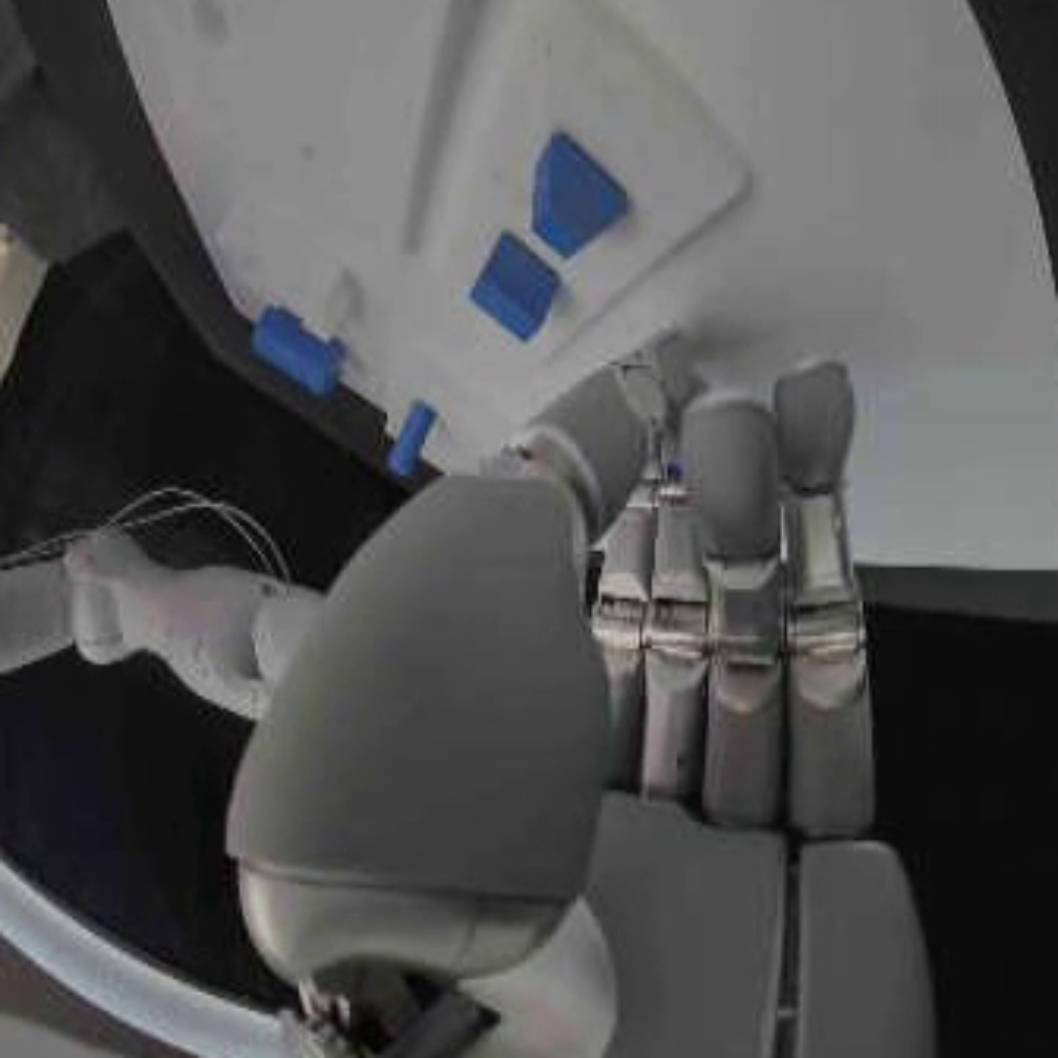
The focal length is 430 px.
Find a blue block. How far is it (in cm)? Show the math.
Location: (574, 199)
Opposite edges: (535, 167), (600, 231)
Apparent size = sqrt((600 - 535)^2 + (231 - 167)^2) = 91 px
Actual size: about 1.8 cm
Distance = focal length * actual size / apparent size = 430 * 1.8 / 91 = 8.5 cm
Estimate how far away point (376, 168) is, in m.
0.107
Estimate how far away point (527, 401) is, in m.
0.212
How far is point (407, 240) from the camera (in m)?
0.136
